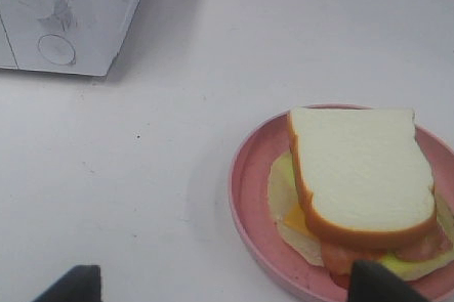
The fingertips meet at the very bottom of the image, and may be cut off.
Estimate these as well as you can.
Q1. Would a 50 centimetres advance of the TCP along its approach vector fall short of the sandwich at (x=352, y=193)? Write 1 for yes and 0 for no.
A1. 0

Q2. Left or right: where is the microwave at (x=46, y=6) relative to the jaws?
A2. Left for the microwave at (x=46, y=6).

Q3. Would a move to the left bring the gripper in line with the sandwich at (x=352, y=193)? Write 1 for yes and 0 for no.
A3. 0

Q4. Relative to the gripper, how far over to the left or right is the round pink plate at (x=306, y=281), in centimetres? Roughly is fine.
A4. From here, 7 centimetres right.

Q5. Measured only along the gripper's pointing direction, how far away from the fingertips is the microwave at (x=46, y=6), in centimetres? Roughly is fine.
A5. 37 centimetres along the approach axis.

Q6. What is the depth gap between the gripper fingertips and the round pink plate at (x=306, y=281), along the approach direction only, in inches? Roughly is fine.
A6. The round pink plate at (x=306, y=281) is 9 inches ahead.

